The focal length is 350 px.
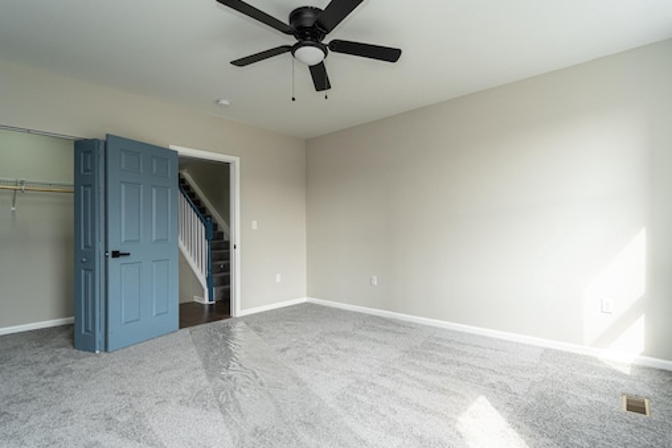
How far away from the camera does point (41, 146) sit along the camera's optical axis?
4395 mm

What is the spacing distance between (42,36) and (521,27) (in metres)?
3.61

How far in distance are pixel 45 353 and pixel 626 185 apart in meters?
5.41

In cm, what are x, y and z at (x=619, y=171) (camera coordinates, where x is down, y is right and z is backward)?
(-45, 242, -297)

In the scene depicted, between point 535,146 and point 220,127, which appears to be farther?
point 220,127

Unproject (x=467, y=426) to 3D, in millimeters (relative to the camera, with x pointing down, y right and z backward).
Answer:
(1195, 778, -2042)

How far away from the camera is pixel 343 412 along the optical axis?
220 cm

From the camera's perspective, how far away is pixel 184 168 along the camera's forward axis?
7.14 m

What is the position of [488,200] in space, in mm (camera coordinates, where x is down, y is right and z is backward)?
(-252, 1635, -3722)

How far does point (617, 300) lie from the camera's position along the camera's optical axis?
2.96 m

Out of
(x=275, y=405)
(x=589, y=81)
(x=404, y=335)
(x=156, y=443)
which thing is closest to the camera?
(x=156, y=443)

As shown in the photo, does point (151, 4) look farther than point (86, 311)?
No

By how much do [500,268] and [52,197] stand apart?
17.8 ft

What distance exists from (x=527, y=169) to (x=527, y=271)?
1012mm

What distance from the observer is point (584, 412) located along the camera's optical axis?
2174 millimetres

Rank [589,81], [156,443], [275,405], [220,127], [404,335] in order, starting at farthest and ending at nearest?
[220,127], [404,335], [589,81], [275,405], [156,443]

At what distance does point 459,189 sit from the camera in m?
3.94

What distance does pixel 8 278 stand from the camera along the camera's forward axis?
4.03 metres

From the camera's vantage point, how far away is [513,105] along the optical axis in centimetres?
354

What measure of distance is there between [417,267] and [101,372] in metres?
3.34

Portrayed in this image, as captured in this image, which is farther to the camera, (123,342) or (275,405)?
(123,342)

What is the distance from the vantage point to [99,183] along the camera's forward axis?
132 inches

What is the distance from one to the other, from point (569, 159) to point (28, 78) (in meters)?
4.99
